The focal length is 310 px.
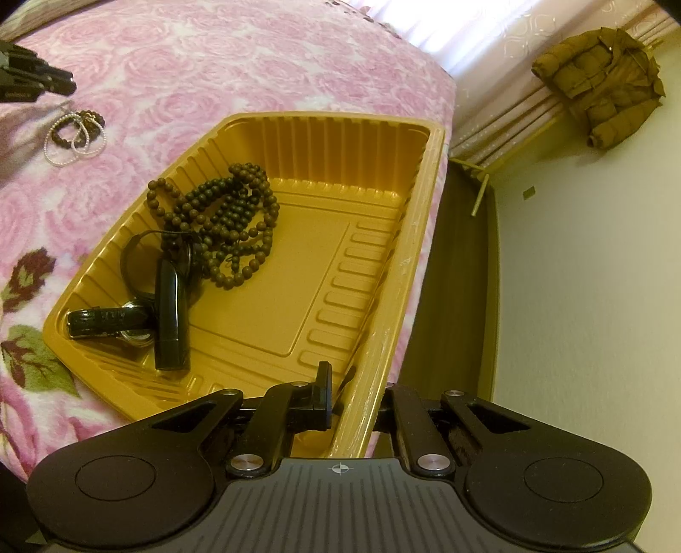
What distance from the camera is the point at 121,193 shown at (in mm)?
227

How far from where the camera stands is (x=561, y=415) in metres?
0.816

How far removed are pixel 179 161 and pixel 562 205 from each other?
5.455 feet

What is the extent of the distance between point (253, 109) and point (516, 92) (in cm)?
168.3

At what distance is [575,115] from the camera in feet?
3.535

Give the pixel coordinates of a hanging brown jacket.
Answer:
(609, 81)

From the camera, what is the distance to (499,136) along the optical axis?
60.08 inches

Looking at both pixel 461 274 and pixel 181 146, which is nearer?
pixel 181 146

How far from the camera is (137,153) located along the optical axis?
249 millimetres

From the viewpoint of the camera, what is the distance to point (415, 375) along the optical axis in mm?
1096

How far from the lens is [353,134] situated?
0.803 ft

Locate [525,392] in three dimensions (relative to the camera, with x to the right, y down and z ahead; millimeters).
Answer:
(696, 370, 1012)

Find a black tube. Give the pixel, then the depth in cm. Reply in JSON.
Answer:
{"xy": [170, 315], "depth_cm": 17.8}

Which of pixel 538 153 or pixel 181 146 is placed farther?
pixel 538 153

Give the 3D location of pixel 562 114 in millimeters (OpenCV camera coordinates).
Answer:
(1201, -970, 1192)

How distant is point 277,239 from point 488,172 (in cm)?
187.3

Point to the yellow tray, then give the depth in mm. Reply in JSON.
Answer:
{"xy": [383, 298], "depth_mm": 126}

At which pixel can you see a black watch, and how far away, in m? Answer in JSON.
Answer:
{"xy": [111, 321], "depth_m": 0.157}

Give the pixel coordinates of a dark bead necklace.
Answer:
[230, 221]

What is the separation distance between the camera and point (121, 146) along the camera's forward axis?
0.241 meters

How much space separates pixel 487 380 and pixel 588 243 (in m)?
0.735
